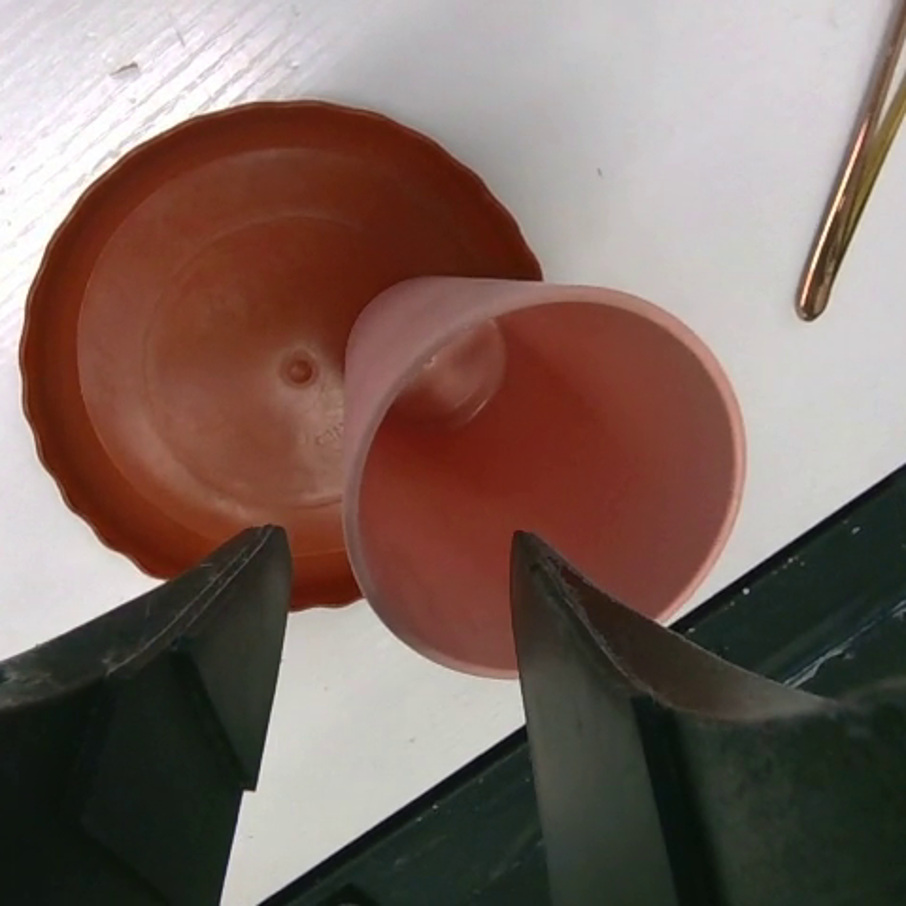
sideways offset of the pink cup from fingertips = right: 4.8 cm
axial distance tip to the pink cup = 7.1 cm
